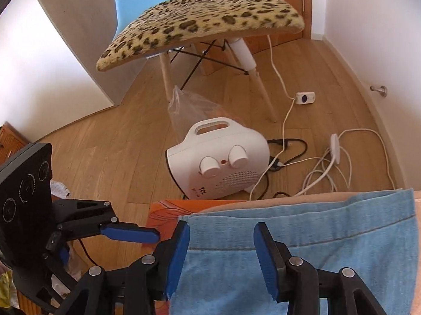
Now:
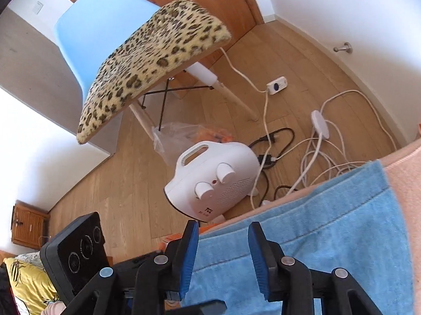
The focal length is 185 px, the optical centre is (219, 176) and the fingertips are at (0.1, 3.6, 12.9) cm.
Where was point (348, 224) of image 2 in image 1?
[377, 239]
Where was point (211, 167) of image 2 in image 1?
[225, 146]
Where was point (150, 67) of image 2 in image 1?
[212, 19]
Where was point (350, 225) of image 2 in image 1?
[378, 241]
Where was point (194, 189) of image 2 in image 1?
[200, 161]
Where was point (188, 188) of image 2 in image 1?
[194, 158]
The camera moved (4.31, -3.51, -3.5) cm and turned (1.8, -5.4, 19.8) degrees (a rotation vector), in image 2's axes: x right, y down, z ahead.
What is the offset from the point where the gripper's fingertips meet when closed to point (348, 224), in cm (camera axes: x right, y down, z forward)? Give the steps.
Match in image 1: (377, 239)
Lens distortion: too large to triangulate
Depth by eye ≈ 12.6 cm
Right of the camera ≈ 11.1 cm
Down from the camera ≈ 4.1 cm
Offset = (right, down, depth) − fingertips = (11.1, 4.1, 12.6) − (0.1, 3.6, 12.9) = (11.0, 0.5, -0.3) cm
Between the fingers? no
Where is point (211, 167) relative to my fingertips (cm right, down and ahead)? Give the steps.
Match in image 1: (225, 146)
Lens distortion: small
With the camera's turn undone = (225, 146) rotated by (-1.8, 5.4, -19.8) degrees = (233, 148)
Disparity in x = 233 − 211 = 22 px
Pixels from centre = 233 − 219 = 14 px
Depth = (focal length × move right − pixels from centre × move ahead) / disparity = (185 × 4.31 − 14 × (-3.5)) / 22 = (797.35 − (-49)) / 22 = 846.35 / 22 = 38.5 cm
Right of the camera = (x − centre x) × depth / focal length = (211 − 219) × 38.5 / 185 = -1.7 cm
Down from the camera = (y − centre y) × depth / focal length = (167 − 176) × 38.5 / 185 = -1.9 cm
Offset = (right, down, depth) − fingertips = (-1.7, -1.9, 38.5) − (0.1, 3.6, 12.9) = (-1.8, -5.5, 25.6) cm
Between the fingers? no
